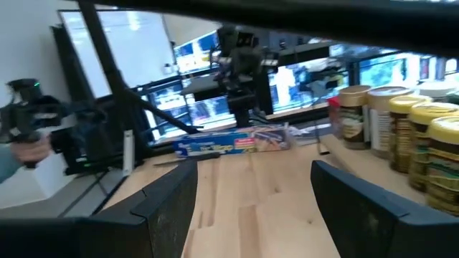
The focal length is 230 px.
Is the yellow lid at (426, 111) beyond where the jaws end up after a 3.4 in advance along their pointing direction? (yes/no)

Yes

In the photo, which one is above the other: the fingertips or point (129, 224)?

The fingertips

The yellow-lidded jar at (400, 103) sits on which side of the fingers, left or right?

Right

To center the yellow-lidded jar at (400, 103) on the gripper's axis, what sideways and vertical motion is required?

Right: 0.218 m; down: 0.021 m

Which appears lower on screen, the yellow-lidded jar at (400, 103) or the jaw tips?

The jaw tips

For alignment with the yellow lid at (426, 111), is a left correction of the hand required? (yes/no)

No

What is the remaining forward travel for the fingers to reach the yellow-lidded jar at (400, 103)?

0.214 m

